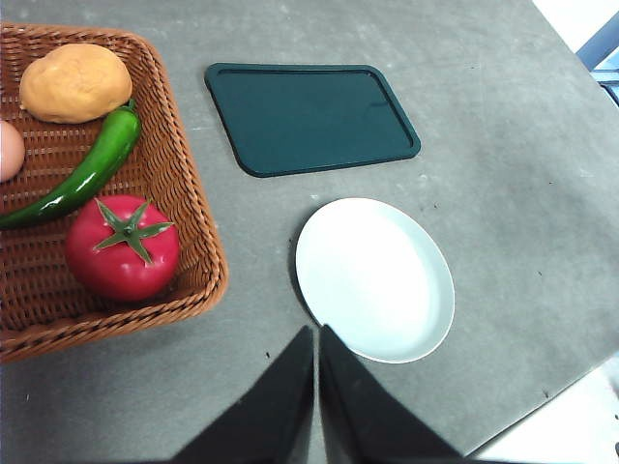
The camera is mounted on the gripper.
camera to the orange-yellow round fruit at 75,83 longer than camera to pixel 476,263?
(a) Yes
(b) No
b
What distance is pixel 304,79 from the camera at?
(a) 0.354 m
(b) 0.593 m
b
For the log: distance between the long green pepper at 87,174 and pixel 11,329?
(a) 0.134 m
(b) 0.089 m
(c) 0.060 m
a
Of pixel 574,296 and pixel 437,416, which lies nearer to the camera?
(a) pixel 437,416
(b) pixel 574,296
a
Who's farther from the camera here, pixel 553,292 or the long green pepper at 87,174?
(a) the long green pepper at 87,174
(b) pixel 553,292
b
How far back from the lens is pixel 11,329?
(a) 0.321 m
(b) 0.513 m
a
